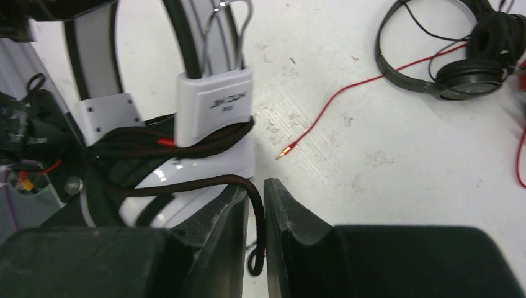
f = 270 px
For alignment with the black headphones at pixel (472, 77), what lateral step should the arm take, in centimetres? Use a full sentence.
Measured sideways from the fingers, the position of the black headphones at pixel (472, 77) is 25.2 cm right.
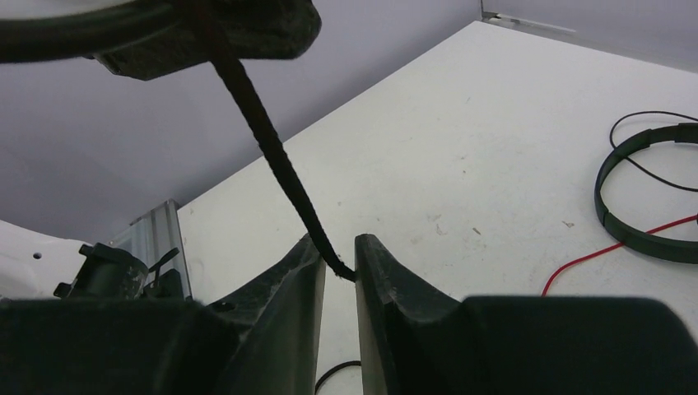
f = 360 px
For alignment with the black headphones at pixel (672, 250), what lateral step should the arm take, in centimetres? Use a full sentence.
Measured sideways from the fingers, the position of the black headphones at pixel (672, 250) is 28.2 cm right.
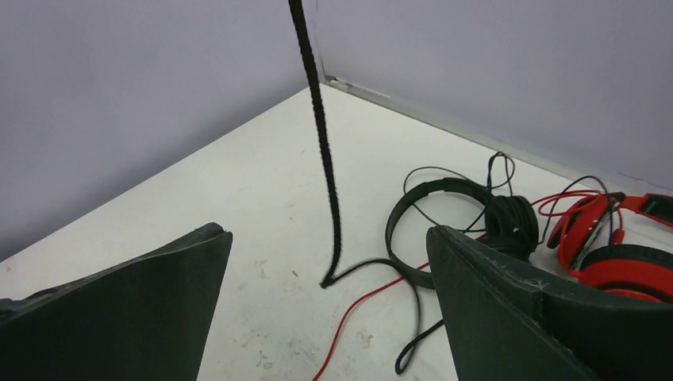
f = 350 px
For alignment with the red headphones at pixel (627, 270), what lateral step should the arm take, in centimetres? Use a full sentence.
Measured sideways from the fingers, the position of the red headphones at pixel (627, 270) is 24.8 cm right.
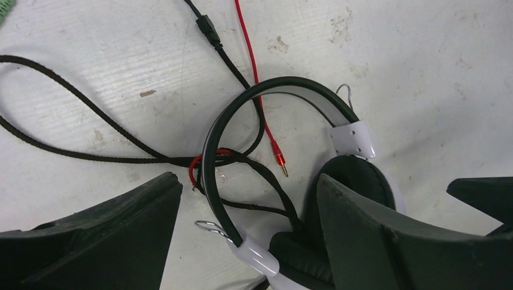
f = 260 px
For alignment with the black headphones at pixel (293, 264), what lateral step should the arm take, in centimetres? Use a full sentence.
Measured sideways from the fingers, the position of the black headphones at pixel (293, 264) is 3.4 cm right.
